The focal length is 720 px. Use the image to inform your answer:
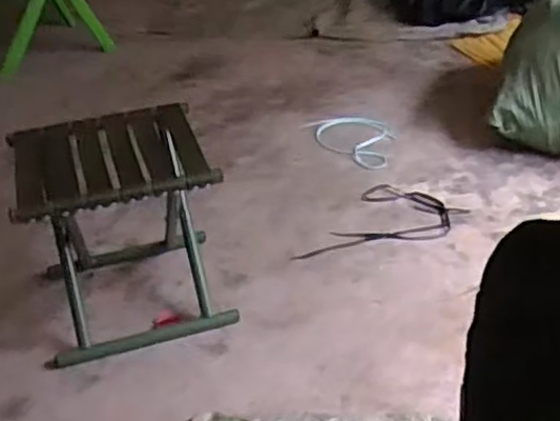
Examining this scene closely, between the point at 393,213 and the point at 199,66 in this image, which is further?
the point at 199,66

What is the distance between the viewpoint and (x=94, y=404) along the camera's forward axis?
43.19 inches

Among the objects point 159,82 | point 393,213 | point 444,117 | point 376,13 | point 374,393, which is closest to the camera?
point 374,393

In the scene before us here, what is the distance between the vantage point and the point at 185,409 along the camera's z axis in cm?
111.2

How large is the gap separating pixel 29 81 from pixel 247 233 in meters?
1.118

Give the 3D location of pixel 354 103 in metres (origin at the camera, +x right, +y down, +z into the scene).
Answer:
(0.207, -0.295, 2.004)

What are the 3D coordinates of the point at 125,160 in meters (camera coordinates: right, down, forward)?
(-0.247, -0.080, 1.157)

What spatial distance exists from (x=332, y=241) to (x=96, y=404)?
0.576 metres

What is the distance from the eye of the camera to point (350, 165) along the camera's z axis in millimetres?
1690

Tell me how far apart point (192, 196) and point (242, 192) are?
0.368 feet

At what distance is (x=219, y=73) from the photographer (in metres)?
2.258

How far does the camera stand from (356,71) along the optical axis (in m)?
2.223

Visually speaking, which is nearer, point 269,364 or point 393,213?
point 269,364

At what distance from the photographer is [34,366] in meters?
1.296

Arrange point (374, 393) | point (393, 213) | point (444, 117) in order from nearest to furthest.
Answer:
point (374, 393), point (393, 213), point (444, 117)

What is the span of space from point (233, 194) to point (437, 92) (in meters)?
0.717

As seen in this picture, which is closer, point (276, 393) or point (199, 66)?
point (276, 393)

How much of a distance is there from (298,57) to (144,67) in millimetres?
493

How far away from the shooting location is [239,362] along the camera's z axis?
1190mm

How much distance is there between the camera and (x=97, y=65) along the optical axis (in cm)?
229.5

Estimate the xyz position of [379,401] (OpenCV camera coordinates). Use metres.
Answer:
(0.151, 0.288, 1.092)

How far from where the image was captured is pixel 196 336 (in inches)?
48.63

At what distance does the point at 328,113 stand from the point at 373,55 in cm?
46.7
